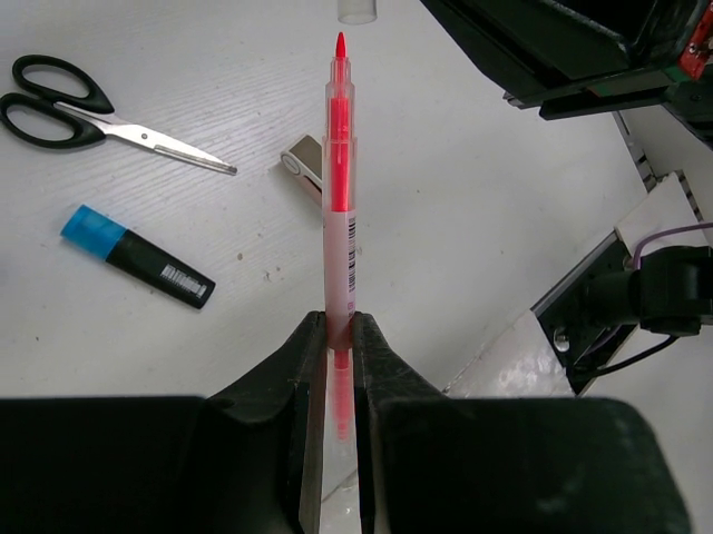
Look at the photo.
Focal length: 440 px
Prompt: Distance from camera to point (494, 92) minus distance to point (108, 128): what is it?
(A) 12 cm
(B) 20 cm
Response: (B)

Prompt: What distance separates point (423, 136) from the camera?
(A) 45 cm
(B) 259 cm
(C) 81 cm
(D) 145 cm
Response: (A)

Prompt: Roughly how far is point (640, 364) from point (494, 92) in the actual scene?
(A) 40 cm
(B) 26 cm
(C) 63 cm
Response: (A)

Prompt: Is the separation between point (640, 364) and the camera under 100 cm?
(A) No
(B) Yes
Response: (B)

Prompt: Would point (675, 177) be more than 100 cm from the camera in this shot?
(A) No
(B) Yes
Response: (A)

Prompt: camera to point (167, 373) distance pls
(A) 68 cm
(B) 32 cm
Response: (B)

